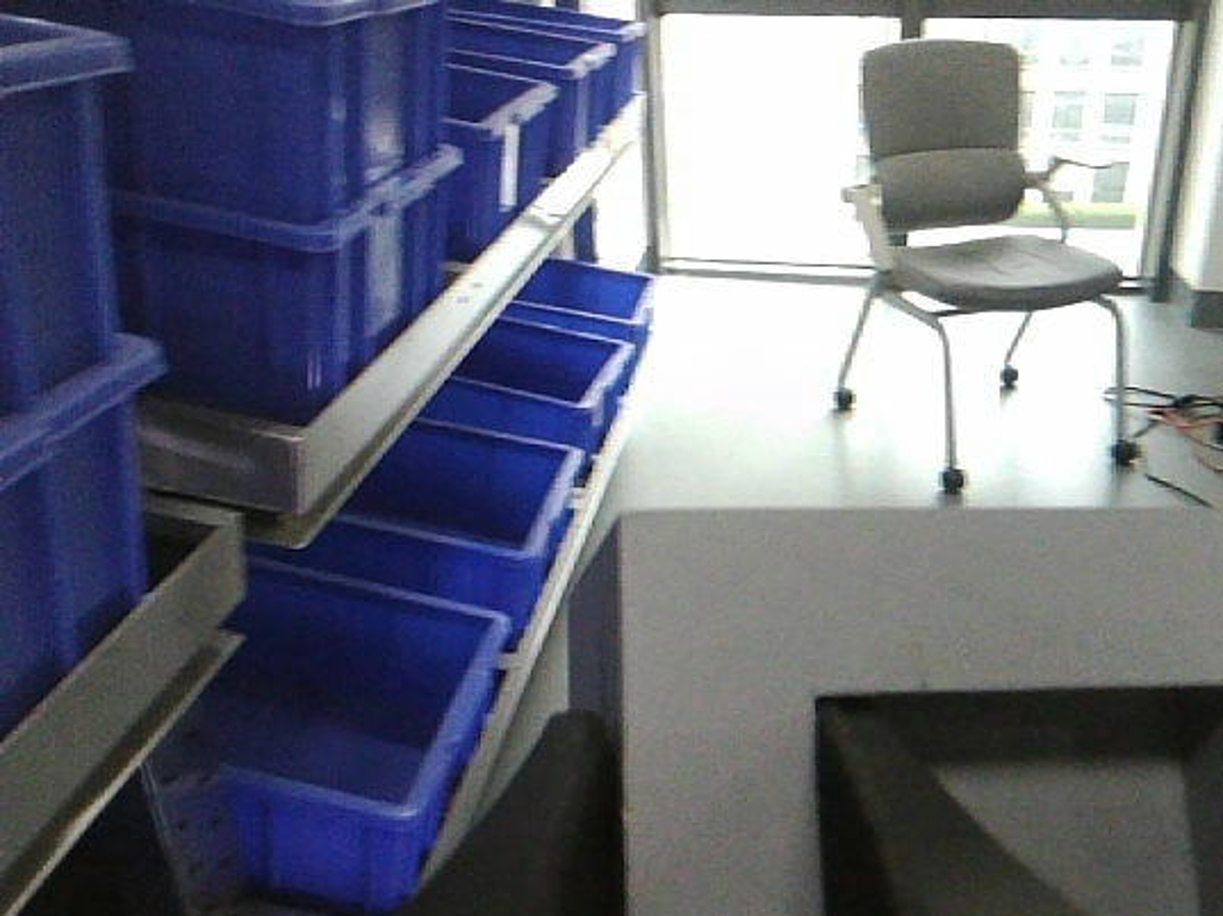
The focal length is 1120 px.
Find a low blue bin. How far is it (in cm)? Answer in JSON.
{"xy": [342, 723], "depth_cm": 140.5}
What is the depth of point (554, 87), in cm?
153.4
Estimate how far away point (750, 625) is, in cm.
12.1
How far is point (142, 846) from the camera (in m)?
0.964
